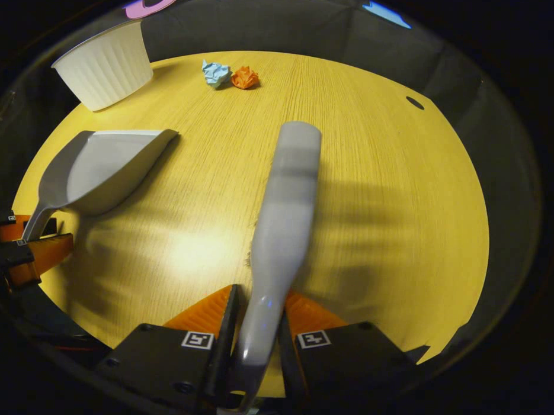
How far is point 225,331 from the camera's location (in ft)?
0.27

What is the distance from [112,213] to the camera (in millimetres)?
165

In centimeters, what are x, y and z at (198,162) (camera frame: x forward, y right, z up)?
(19.7, -8.7, 5.9)

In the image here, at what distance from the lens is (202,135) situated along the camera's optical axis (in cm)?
21.3

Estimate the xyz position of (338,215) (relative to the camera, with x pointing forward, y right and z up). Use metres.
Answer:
(0.184, 0.062, -0.009)

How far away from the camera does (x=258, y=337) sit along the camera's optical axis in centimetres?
8.5

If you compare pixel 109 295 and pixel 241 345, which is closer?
pixel 241 345

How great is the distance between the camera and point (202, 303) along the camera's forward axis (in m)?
0.11

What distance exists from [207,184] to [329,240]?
0.453ft

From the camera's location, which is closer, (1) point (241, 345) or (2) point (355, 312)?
(1) point (241, 345)

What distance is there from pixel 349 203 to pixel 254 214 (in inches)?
3.92

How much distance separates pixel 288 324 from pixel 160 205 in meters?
0.17

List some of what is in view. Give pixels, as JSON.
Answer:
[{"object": "blue paper ball", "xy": [216, 72]}, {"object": "white ribbed garbage bin", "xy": [106, 66]}, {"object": "small grey broom", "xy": [286, 200]}, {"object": "dustpan", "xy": [99, 169]}]

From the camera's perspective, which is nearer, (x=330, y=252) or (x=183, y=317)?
(x=183, y=317)

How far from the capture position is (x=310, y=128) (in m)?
0.13

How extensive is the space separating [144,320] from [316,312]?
0.17 meters

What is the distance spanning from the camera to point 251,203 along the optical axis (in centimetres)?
18.3

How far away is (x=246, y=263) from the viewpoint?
0.529ft
